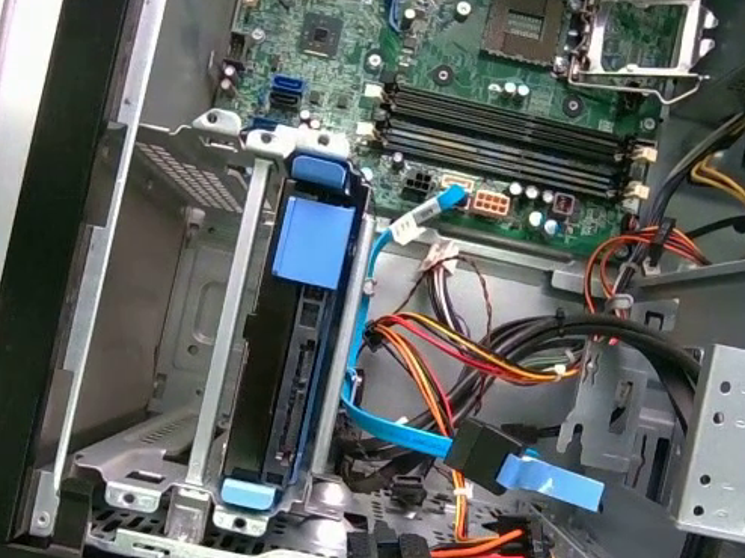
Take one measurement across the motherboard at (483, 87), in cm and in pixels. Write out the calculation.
Physical size ≈ 24.1 cm
Opposite edges: (230, 54), (659, 111)
Apparent size = √((659 − 230)² + (111 − 54)²) = 433 px
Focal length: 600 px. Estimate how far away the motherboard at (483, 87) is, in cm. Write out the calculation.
Distance = focal length × physical size / apparent size = 600 × 24.1 / 433 = 33.4 cm
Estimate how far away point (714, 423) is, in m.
0.189
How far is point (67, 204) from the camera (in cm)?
17.4
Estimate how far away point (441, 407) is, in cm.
27.3
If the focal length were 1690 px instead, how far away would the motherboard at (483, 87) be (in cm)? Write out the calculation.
Distance = focal length × physical size / apparent size = 1690 × 24.1 / 433 = 94.1 cm
